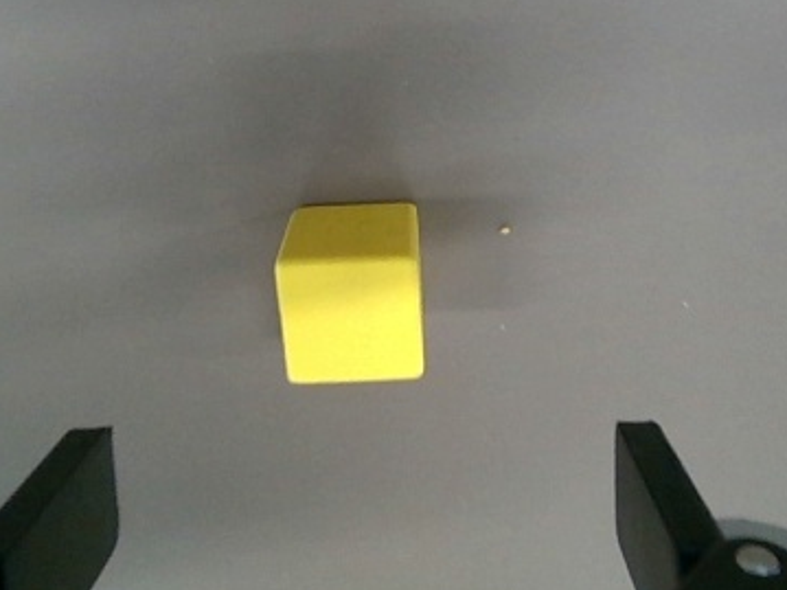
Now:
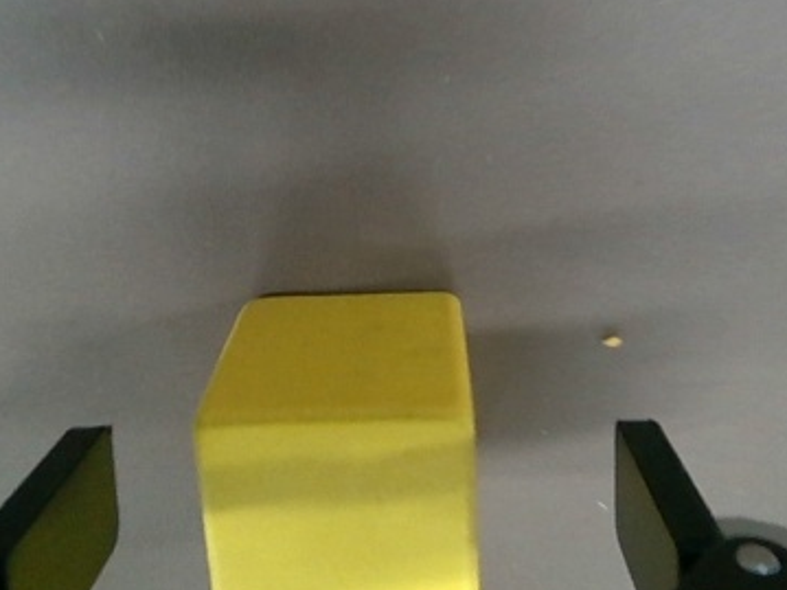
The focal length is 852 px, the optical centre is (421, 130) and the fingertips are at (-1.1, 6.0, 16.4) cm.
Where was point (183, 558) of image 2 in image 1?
[259, 361]
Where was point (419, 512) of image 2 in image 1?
[392, 308]
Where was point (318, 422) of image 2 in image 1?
[340, 262]
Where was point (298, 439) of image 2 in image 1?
[330, 271]
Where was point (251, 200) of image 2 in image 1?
[294, 127]
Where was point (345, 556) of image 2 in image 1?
[355, 332]
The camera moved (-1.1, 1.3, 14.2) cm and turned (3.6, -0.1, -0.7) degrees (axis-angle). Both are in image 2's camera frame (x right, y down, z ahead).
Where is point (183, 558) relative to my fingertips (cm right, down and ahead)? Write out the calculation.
Match in image 1: (259, 361)
Lens distortion: small
With the camera's turn undone = (259, 361) rotated by (-3.6, 0.1, 0.7) degrees = (254, 417)
Disparity in y = 417 − 558 = -141 px
Pixels from centre = 417 − 130 = 287 px
Depth = (focal length × move down − pixels from centre × move ahead) ÷ disparity = (852 × 1.3 − 287 × 14.2) ÷ (-141) = (1107.6 − 4075.4) ÷ (-141) = -2967.8 ÷ (-141) = 21.0 cm
Right of the camera = (x − centre x) × depth ÷ focal length = (183 − 421) × 21.0 ÷ 852 = -5.9 cm
Down from the camera = (y − centre y) × depth ÷ focal length = (558 − 130) × 21.0 ÷ 852 = 10.5 cm
From the fingertips = (right, down, depth) − fingertips = (-5.9, 10.5, 21.0) − (-1.1, 6.0, 16.4) = (-4.8, 4.5, 4.6) cm
Between the fingers? no
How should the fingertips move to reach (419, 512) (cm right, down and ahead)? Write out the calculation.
Match in image 1: (392, 308)
Lens distortion: small
With the camera's turn undone = (392, 308) rotated by (-3.6, 0.1, 0.7) degrees = (391, 364)
Disparity in y = 364 − 512 = -148 px
Pixels from centre = 364 − 130 = 234 px
Depth = (focal length × move down − pixels from centre × move ahead) ÷ disparity = (852 × 1.3 − 234 × 14.2) ÷ (-148) = (1107.6 − 3322.8) ÷ (-148) = -2215.2 ÷ (-148) = 15.0 cm
Right of the camera = (x − centre x) × depth ÷ focal length = (419 − 421) × 15.0 ÷ 852 = 0.0 cm
Down from the camera = (y − centre y) × depth ÷ focal length = (512 − 130) × 15.0 ÷ 852 = 6.7 cm
From the fingertips = (right, down, depth) − fingertips = (0.0, 6.7, 15.0) − (-1.1, 6.0, 16.4) = (1.1, 0.7, -1.4) cm
Between the fingers? yes
